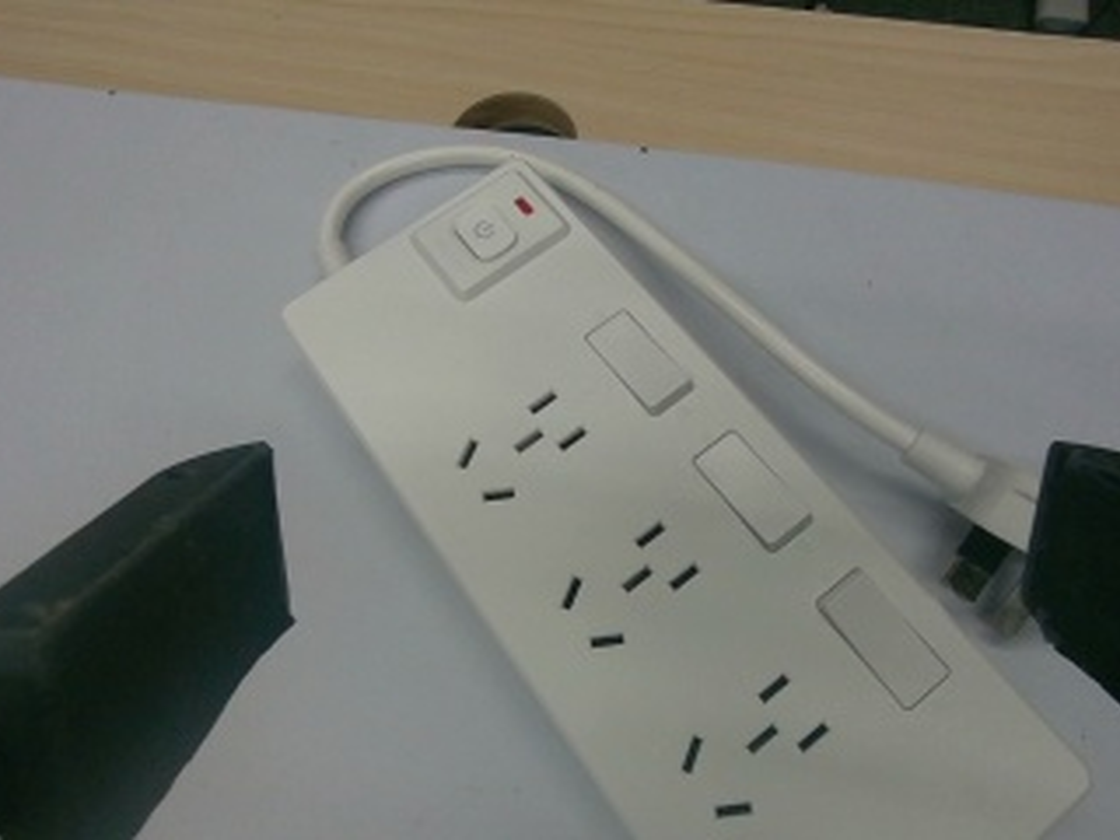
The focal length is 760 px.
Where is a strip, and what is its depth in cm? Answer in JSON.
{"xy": [663, 540], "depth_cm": 18.1}
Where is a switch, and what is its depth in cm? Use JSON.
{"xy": [488, 232], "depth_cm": 21.4}
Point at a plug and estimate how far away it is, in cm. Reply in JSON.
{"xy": [974, 509], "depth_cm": 17.7}
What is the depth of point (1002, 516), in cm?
17.1
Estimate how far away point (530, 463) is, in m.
0.191
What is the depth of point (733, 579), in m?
0.177
